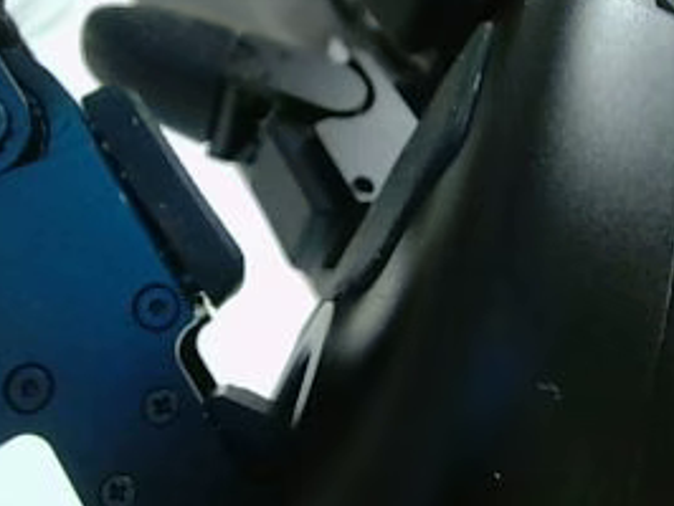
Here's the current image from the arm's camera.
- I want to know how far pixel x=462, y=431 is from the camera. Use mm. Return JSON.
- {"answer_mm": 62}
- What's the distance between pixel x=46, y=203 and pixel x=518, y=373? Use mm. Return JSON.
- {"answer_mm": 47}
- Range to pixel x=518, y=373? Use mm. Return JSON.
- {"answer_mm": 63}
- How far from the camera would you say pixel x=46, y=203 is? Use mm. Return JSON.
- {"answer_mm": 75}
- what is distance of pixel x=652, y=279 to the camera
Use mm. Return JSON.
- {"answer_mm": 67}
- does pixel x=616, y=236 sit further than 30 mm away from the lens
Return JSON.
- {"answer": true}
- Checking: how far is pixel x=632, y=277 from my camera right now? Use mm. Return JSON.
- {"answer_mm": 67}
